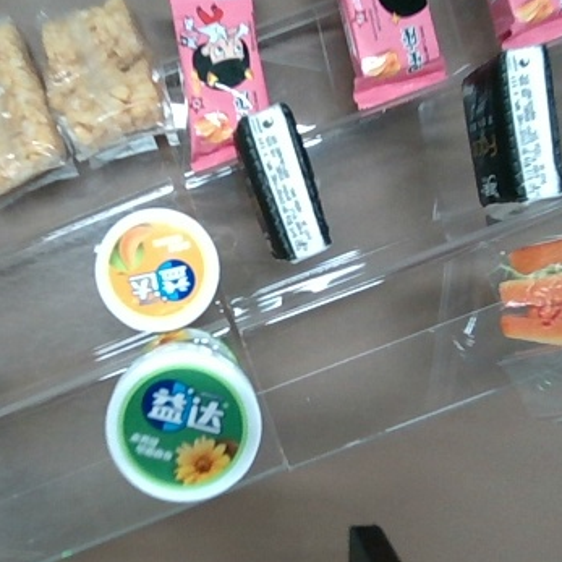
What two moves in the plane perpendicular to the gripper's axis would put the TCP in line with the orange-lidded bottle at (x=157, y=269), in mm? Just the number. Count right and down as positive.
-14, -59
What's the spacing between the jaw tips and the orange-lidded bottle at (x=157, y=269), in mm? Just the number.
142
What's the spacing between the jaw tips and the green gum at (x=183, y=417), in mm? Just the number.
66
